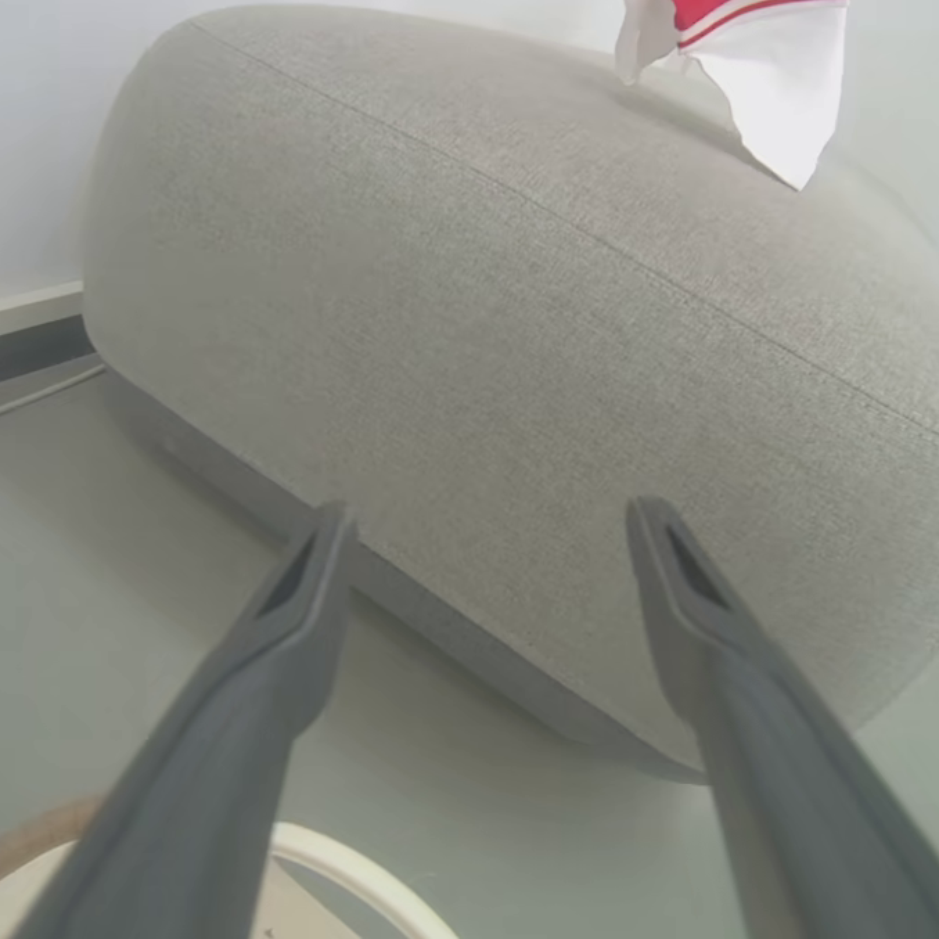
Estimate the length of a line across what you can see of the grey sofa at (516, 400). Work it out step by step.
Real size ≈ 36.9 cm
Edges: (376, 603), (710, 123)
Apparent size = sqrt((710 - 376)^2 + (603 - 123)^2) = 585 px
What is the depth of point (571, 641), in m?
0.367
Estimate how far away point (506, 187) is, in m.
0.322
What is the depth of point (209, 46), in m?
0.357
